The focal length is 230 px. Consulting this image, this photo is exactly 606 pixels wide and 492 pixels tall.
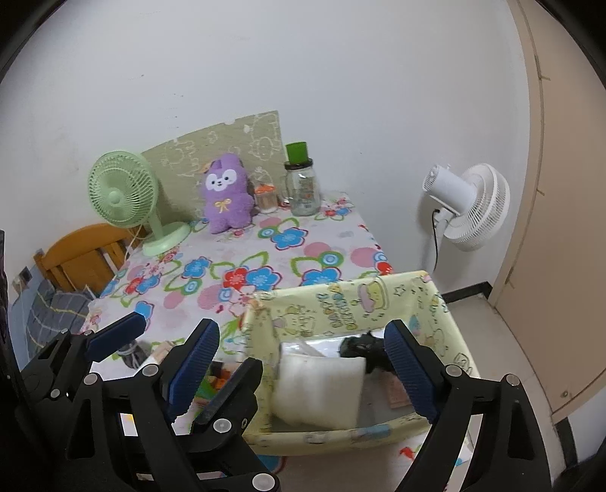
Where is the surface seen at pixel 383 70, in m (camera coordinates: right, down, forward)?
(0.240, -0.553, 0.484)

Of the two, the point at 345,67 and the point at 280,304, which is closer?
the point at 280,304

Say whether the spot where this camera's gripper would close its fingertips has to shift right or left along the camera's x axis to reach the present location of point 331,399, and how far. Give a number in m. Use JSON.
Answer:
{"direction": "right", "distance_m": 0.026}

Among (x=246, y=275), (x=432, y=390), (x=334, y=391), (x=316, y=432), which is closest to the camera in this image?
(x=432, y=390)

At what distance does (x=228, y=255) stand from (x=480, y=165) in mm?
769

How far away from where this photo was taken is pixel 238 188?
1.916ft

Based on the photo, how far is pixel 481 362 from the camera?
0.799m

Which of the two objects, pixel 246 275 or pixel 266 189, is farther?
pixel 266 189

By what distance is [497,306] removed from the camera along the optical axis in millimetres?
970

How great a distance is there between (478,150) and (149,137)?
1.141 meters

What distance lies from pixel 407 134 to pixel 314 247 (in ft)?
1.625

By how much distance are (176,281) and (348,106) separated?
25.30 inches

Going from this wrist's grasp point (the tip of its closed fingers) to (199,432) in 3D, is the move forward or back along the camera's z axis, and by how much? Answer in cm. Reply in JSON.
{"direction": "back", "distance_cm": 6.6}

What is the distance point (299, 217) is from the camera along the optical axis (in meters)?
0.602

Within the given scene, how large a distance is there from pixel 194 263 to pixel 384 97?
0.696 m

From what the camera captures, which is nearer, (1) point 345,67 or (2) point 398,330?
(2) point 398,330

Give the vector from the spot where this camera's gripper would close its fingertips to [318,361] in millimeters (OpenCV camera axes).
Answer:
(15, 60, 78)

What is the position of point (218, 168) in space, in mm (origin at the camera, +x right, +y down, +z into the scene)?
(-232, -257, 593)

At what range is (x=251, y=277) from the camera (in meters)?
0.428

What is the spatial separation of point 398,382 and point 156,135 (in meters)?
0.827

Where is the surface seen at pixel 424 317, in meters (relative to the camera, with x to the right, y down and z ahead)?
(0.131, 0.062, 0.219)

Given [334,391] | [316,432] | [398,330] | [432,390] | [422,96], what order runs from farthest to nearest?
1. [422,96]
2. [334,391]
3. [316,432]
4. [398,330]
5. [432,390]

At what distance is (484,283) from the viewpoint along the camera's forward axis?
3.447 feet

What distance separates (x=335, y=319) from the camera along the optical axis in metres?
0.258

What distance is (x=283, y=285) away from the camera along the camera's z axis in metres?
0.396

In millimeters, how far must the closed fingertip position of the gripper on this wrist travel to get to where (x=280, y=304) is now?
121

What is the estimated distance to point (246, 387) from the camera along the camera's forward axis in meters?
0.093
